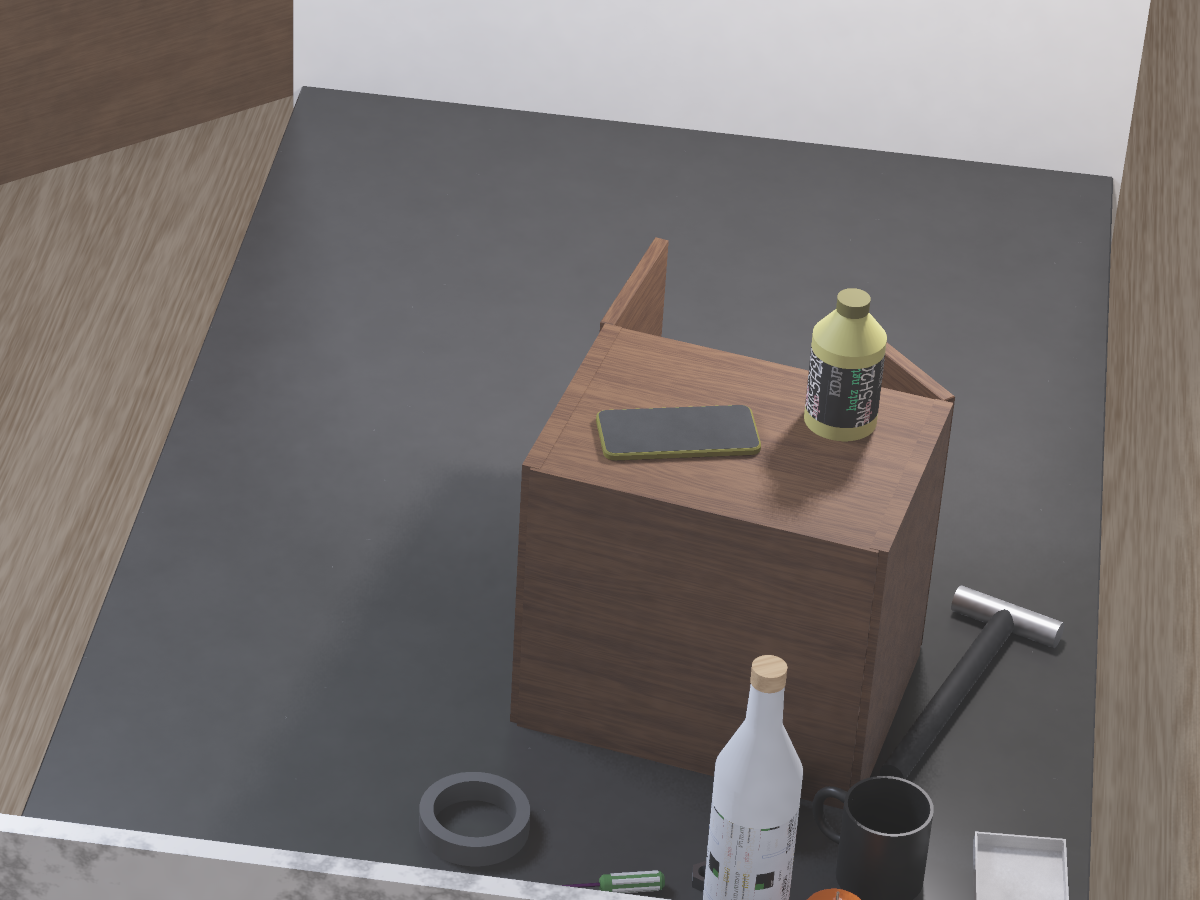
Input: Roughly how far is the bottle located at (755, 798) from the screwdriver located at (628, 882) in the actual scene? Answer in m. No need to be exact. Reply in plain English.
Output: approx 0.2 m
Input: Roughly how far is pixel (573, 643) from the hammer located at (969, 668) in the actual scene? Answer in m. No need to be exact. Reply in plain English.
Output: approx 0.4 m
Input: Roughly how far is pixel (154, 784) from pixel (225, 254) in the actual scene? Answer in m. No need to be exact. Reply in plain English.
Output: approx 2.2 m
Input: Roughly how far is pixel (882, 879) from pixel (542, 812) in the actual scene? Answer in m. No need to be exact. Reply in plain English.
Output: approx 0.3 m
